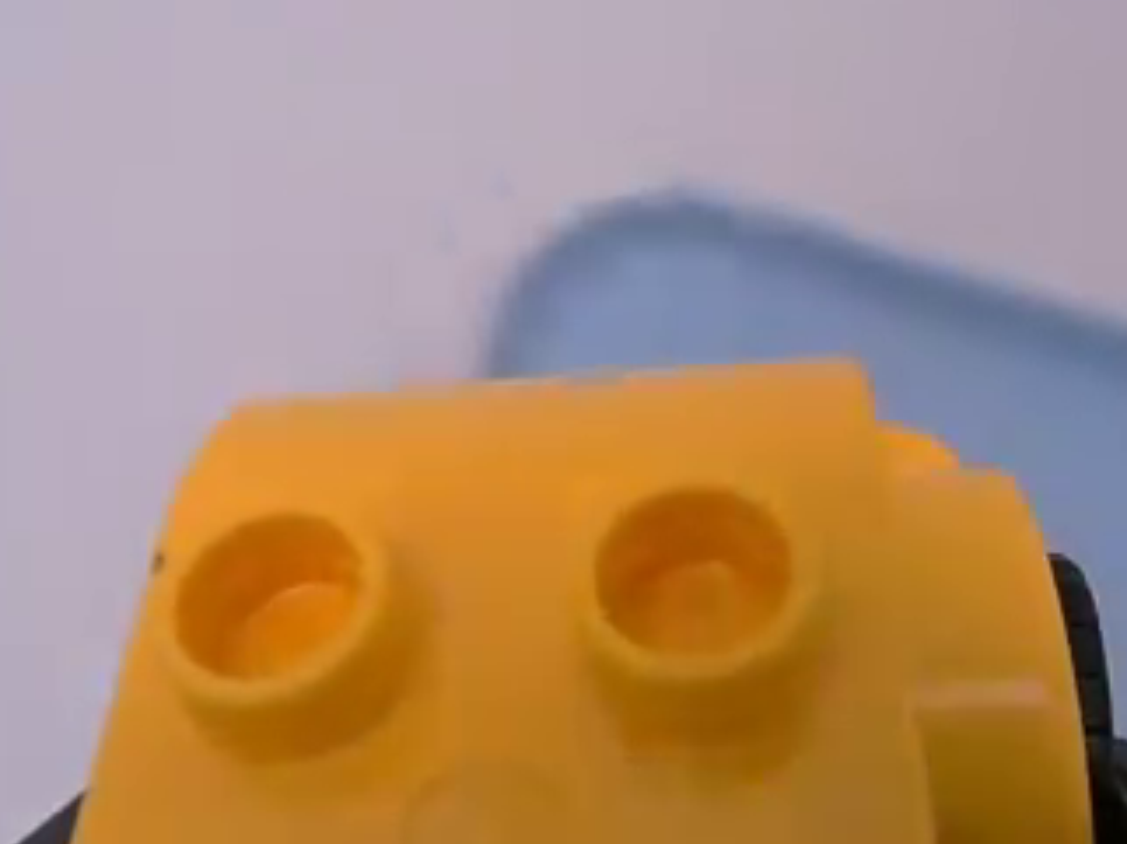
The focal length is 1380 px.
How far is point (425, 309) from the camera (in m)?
0.246
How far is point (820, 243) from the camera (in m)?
0.259
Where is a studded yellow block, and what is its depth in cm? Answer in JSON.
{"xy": [589, 772], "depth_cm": 6.7}
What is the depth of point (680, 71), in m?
0.288
